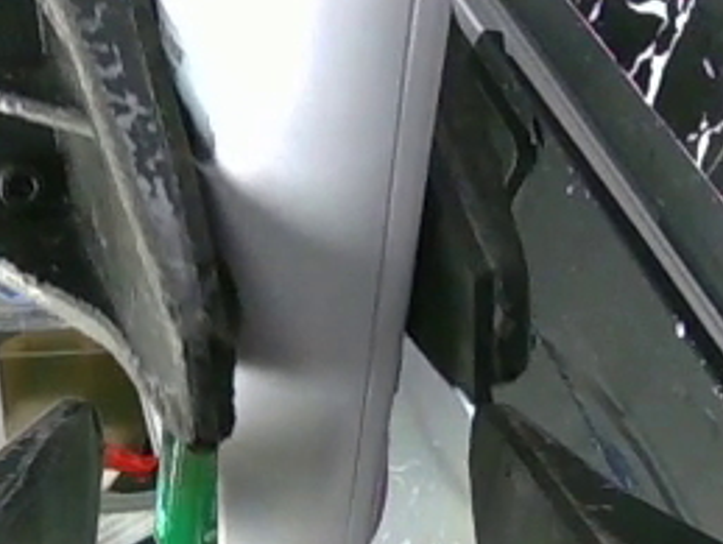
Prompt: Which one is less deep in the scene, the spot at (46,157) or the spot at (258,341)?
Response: When the spot at (46,157) and the spot at (258,341) are compared by distance to the camera, the closer is the spot at (258,341).

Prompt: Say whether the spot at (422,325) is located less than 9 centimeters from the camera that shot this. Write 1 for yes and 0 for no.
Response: 0

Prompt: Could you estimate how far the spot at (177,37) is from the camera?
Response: In camera coordinates, the spot at (177,37) has a depth of 9.9 centimeters.

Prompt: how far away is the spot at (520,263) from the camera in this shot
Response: From the lens, the spot at (520,263) is about 9.9 centimeters away.

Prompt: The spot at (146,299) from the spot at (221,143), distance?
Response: Going straight from the spot at (146,299) to the spot at (221,143) covers 1.6 centimeters.

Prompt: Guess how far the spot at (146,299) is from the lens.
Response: In camera coordinates, the spot at (146,299) has a depth of 9.9 centimeters.

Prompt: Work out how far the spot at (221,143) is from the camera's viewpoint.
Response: From the lens, the spot at (221,143) is about 9.8 centimeters away.

